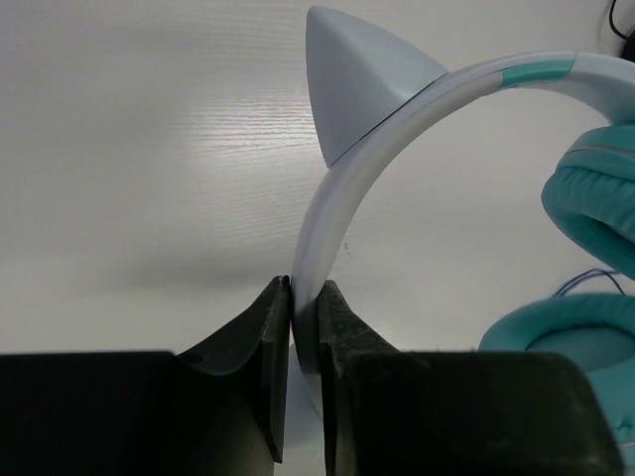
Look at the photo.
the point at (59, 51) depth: 26.1 cm
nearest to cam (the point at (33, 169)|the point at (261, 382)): the point at (261, 382)
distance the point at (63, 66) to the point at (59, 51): 1.1 cm
